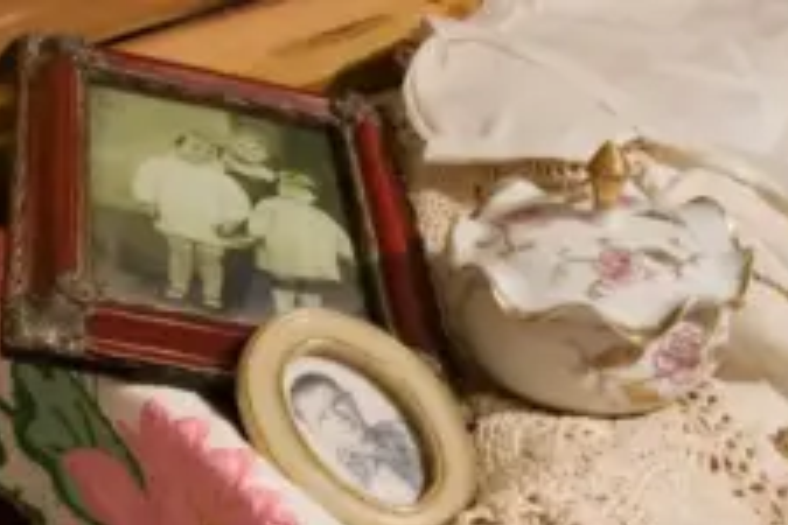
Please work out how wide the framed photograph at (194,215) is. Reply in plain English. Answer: The framed photograph at (194,215) is approximately 0.19 meters in width.
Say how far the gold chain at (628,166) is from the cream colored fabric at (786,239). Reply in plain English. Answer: Straight-line distance, the gold chain at (628,166) to the cream colored fabric at (786,239): 0.10 meters.
